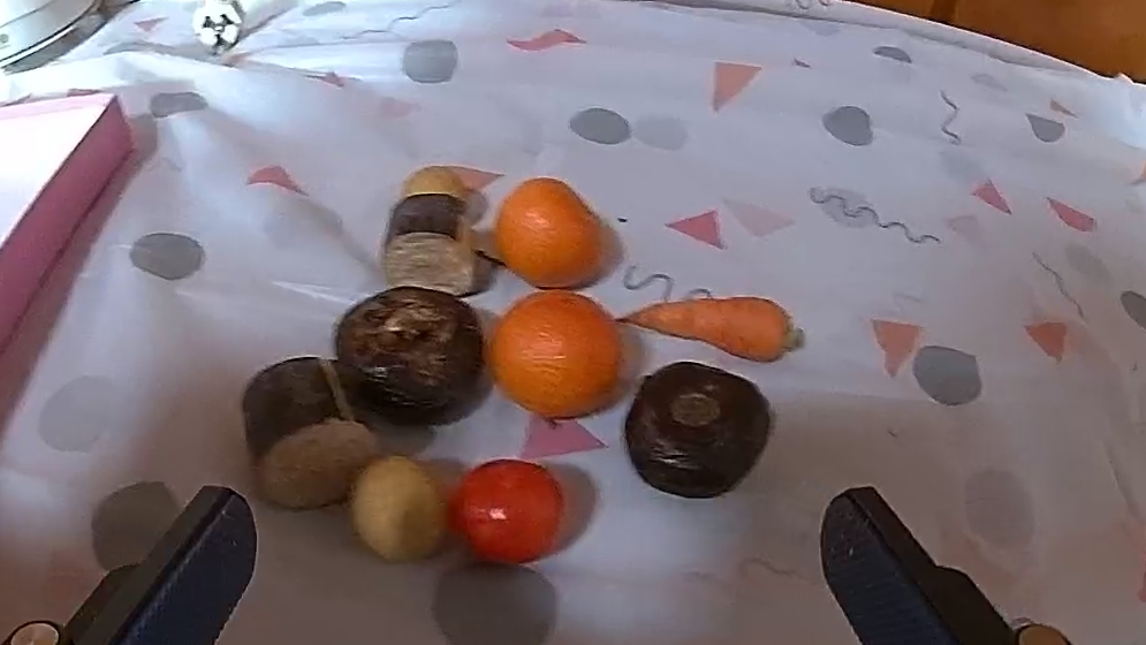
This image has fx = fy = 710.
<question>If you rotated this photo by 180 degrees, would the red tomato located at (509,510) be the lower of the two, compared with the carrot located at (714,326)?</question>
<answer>no</answer>
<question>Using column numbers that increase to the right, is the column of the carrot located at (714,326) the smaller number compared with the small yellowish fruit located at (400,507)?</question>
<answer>no</answer>
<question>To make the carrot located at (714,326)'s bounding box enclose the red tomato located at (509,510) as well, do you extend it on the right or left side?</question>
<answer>left</answer>
